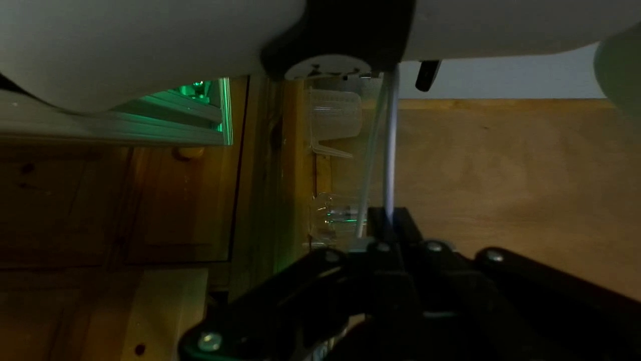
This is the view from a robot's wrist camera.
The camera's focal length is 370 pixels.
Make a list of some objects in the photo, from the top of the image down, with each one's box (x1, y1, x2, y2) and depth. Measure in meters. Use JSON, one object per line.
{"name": "wooden cabinet", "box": [0, 146, 129, 268], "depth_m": 0.601}
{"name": "wooden cabinet", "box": [0, 270, 89, 361], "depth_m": 0.503}

